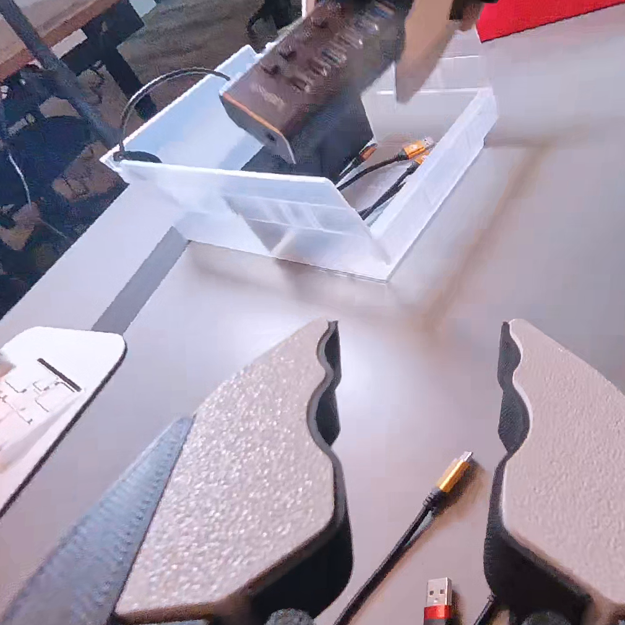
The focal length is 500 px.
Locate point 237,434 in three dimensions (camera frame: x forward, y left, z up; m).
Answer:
(0.091, 0.012, -0.022)

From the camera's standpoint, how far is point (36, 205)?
236.0 centimetres

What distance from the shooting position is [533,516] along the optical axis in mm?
66

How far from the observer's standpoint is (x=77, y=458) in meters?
0.412

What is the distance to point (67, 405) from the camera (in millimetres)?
453

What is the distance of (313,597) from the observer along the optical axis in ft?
0.232

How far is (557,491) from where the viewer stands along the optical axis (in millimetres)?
69

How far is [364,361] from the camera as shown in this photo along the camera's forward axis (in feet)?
1.152

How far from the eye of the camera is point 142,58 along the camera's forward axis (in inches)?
183.17

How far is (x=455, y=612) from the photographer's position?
0.702 feet
